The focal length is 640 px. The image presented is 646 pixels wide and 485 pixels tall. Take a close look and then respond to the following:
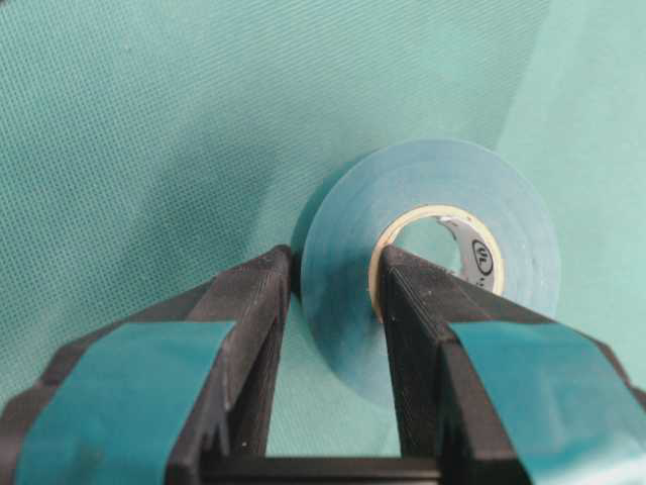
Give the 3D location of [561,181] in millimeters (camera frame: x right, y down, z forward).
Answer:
(90, -20, 232)

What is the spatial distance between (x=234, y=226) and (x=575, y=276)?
5.00 inches

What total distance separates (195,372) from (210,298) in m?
0.032

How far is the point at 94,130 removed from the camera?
0.185 m

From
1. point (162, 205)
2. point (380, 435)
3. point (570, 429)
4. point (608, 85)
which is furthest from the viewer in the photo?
point (608, 85)

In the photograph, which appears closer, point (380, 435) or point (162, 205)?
point (162, 205)

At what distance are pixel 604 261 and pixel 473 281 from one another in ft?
0.318

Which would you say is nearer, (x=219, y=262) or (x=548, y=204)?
(x=219, y=262)

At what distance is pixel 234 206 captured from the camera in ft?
0.649

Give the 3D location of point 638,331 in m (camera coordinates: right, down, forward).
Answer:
(0.124, 0.036, 0.243)

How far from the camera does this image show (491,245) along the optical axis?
15.8cm

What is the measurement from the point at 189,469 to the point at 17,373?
0.433 feet

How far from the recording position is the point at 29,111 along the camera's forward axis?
180mm

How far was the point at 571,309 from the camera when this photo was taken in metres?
0.234

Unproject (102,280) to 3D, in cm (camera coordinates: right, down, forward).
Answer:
(-6.1, 1.2, 18.8)

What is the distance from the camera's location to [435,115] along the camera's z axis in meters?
0.216

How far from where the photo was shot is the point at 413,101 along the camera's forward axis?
214 mm

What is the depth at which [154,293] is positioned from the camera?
191 mm

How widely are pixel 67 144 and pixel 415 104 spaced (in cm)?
11.0

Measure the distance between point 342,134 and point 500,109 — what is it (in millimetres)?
59

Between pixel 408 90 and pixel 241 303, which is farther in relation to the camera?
pixel 408 90

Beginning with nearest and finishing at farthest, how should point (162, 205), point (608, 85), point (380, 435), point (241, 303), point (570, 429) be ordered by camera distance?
point (570, 429) → point (241, 303) → point (162, 205) → point (380, 435) → point (608, 85)

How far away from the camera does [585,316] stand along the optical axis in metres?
0.236
